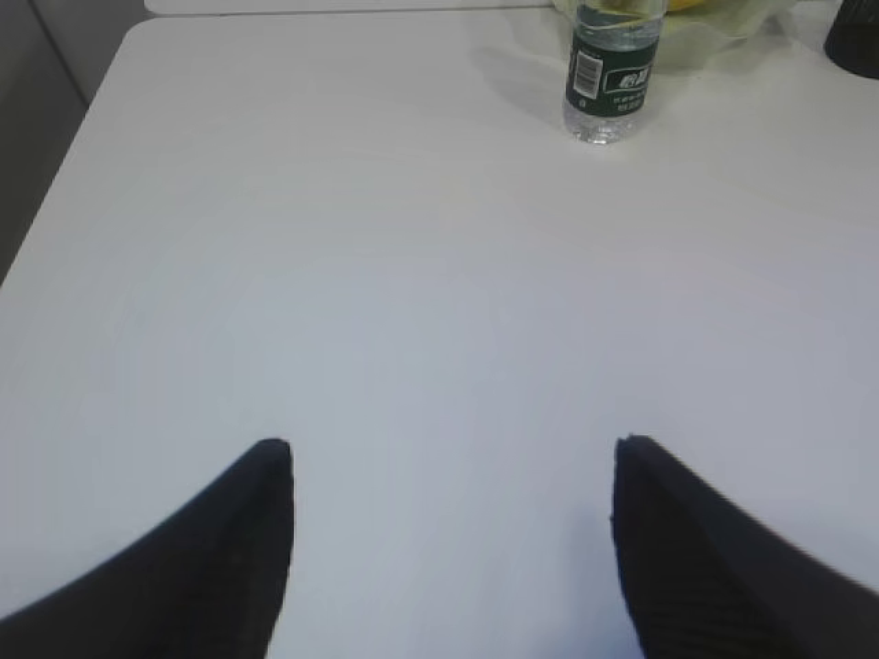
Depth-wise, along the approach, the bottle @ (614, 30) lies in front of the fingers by 39 cm.
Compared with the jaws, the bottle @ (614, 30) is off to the right.
